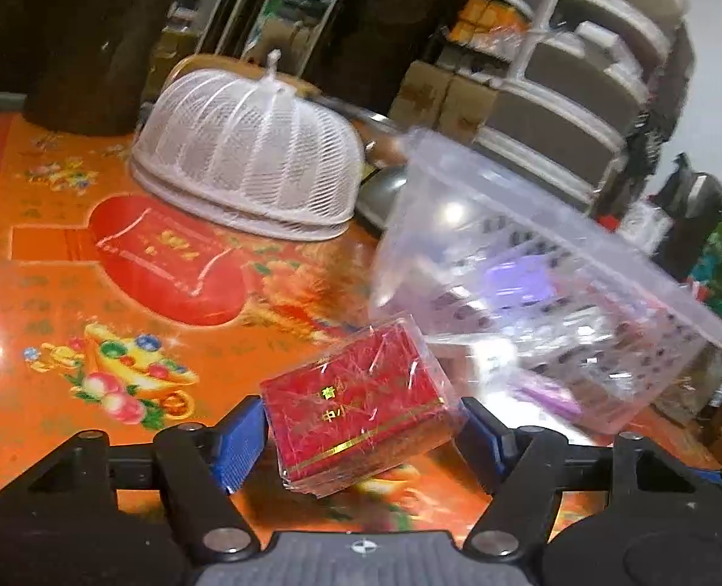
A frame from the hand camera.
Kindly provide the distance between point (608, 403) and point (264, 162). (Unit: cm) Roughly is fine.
About 33 centimeters apart.

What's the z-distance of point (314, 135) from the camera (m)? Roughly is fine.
Maybe 0.37 meters.

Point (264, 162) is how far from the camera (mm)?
It's 346 millimeters away.

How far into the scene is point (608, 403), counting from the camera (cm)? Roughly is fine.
About 30 centimeters.

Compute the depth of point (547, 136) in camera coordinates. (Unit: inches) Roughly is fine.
Roughly 25 inches.

